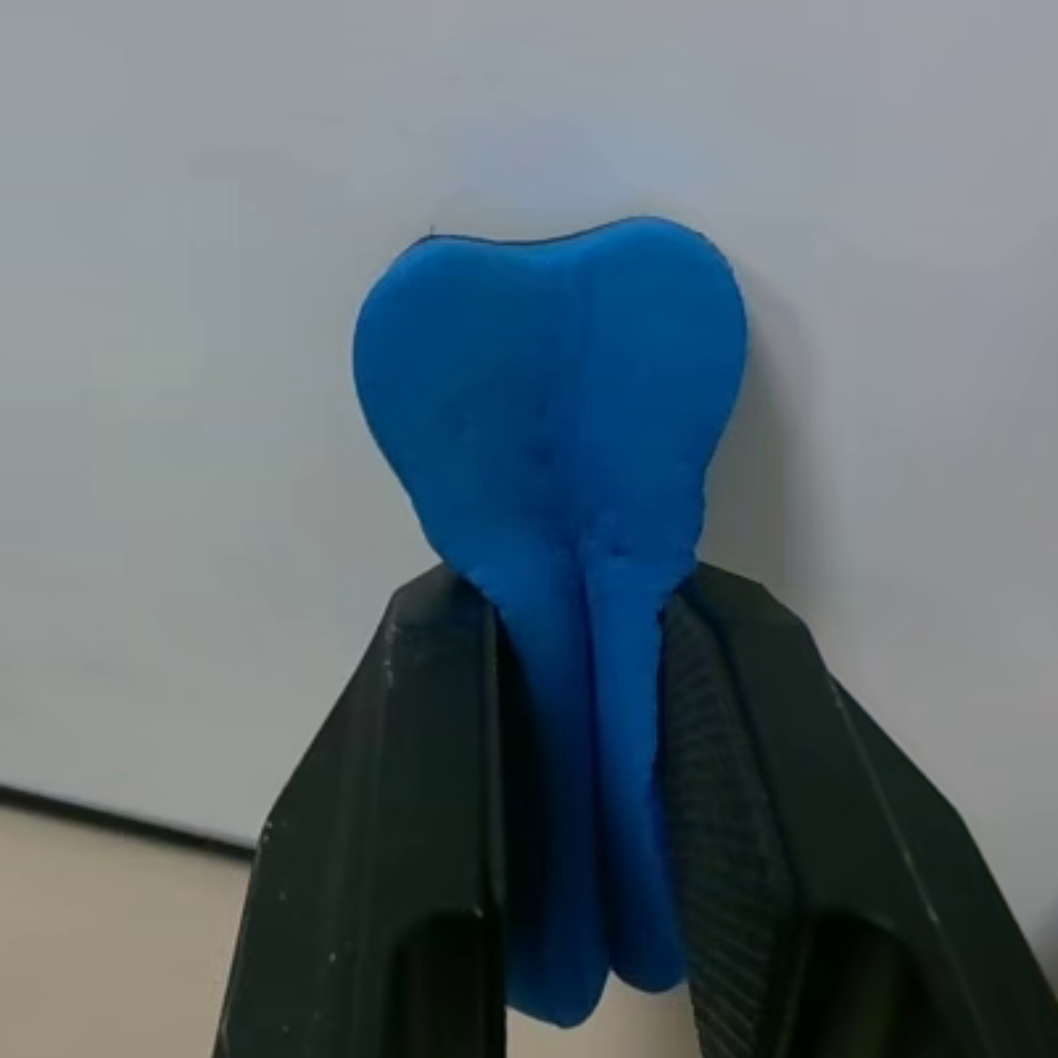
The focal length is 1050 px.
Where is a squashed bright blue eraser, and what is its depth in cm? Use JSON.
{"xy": [558, 412], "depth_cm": 8.7}
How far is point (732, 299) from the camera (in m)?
0.087
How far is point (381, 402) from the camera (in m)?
0.087
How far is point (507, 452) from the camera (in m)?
0.086
